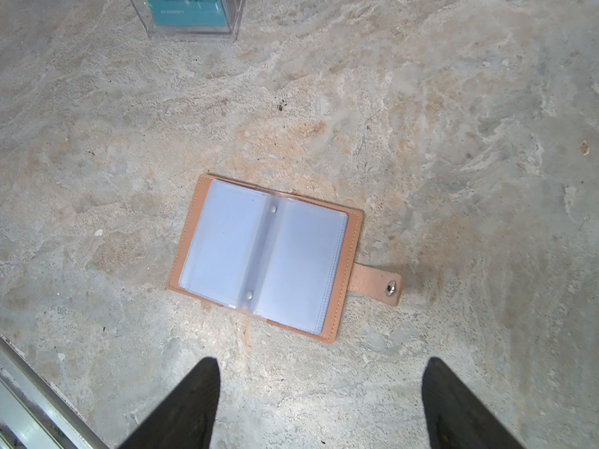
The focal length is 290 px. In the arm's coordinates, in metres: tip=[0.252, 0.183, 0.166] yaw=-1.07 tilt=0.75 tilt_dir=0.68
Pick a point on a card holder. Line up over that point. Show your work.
Card holder: at (264, 251)
Where the gripper would land: (343, 325)
Error right in the image: about -0.065 m
Error up in the image: about 0.056 m
Image right, in the arm's axes = (cos(yaw), sin(yaw)) = (cos(-1.07), sin(-1.07)) = (0.480, -0.877)
Image up, in the arm's axes = (-sin(yaw), cos(yaw)) = (0.877, 0.480)
Move = error right * image right + error up * image up = -0.065 * (0.480, -0.877) + 0.056 * (0.877, 0.480) = (0.018, 0.084) m
Goal = tip + move = (0.252, 0.183) + (0.018, 0.084) = (0.270, 0.267) m
Length of the move = sqrt(0.018^2 + 0.084^2) = 0.086 m
Lined up to begin with (within 0.02 m)? 0.086 >= 0.02, so no
